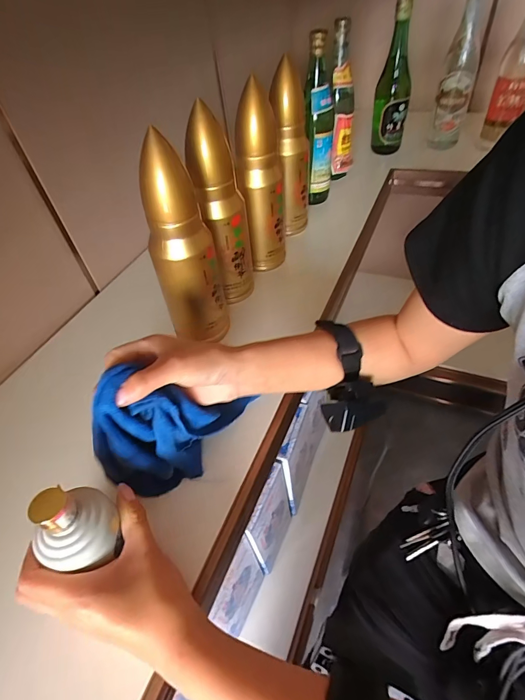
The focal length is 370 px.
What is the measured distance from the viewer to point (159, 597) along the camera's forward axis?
25.2 centimetres

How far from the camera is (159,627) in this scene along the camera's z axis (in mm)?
240

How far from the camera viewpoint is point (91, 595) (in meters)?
0.246

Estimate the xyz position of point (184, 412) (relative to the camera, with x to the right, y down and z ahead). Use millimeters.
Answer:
(-70, 56, 330)

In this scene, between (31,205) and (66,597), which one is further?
(31,205)

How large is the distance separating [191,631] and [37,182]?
1.615ft

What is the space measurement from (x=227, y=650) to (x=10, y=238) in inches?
20.46

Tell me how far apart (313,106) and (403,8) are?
0.299 m

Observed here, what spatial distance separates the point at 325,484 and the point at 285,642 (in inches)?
12.05

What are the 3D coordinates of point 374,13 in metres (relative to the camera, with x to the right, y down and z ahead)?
(0.276, -0.827, 0.905)

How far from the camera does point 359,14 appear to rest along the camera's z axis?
2.837 feet

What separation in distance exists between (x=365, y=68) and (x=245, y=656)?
125.1cm

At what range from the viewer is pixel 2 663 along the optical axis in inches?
26.07

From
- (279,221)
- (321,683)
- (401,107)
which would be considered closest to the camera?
(321,683)

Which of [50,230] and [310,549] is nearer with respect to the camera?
[50,230]

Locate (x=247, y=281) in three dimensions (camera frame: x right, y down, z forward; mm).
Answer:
(-21, -98, 524)

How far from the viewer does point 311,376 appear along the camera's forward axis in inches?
14.38

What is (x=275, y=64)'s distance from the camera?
991mm

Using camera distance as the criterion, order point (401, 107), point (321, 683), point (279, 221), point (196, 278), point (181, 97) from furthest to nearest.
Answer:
1. point (181, 97)
2. point (401, 107)
3. point (279, 221)
4. point (196, 278)
5. point (321, 683)

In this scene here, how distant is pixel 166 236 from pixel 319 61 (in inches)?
16.80

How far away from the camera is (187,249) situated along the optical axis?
390mm

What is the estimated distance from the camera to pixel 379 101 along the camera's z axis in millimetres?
815

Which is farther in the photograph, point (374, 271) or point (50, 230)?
point (374, 271)
